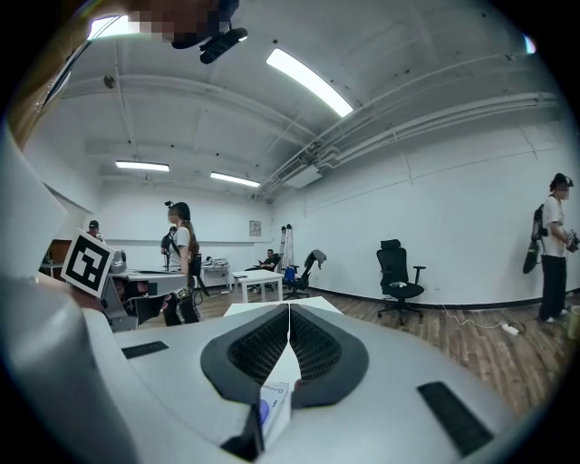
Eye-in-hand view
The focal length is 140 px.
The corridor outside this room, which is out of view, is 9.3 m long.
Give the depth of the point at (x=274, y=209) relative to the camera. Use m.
approximately 5.06 metres
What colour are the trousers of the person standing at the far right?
The trousers are black.
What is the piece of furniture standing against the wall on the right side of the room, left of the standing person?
An office chair
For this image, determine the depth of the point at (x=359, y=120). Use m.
approximately 1.88 metres
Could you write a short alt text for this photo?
A fisheye view past a gripper into a white-walled room with people, desks and office chairs.
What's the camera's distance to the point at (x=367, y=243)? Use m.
approximately 2.42 metres
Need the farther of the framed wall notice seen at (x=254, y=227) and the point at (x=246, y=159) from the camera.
the framed wall notice seen at (x=254, y=227)
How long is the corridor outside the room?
The corridor is 9.3 m long.
